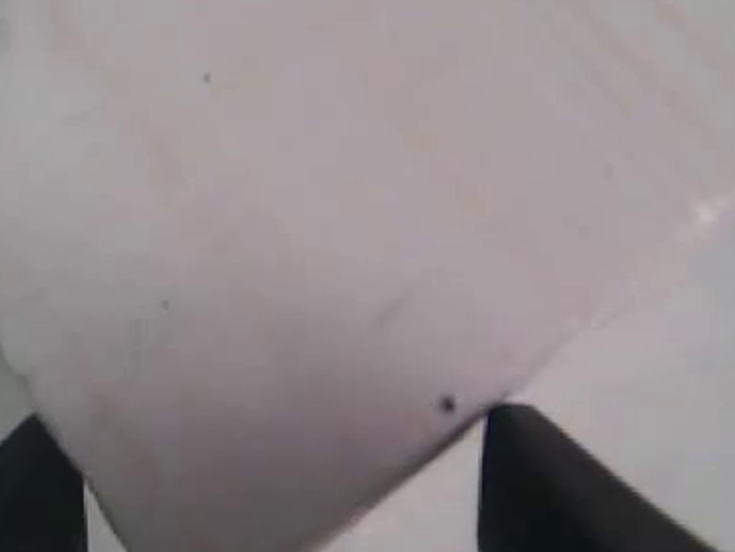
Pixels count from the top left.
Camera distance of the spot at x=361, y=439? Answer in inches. 3.8
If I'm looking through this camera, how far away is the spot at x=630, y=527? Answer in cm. 9.5
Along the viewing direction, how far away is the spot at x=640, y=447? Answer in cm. 17.1
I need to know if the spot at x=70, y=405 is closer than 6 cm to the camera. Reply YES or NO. NO
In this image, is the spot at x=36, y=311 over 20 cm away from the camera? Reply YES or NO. NO
